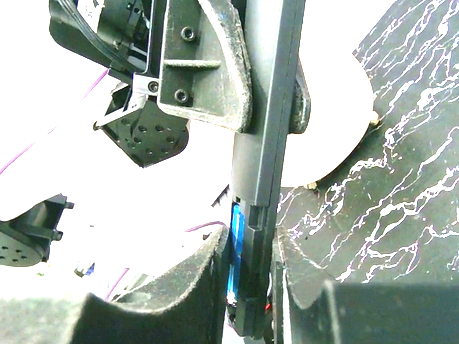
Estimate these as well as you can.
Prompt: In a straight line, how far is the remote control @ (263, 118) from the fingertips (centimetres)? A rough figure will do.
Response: 5 cm

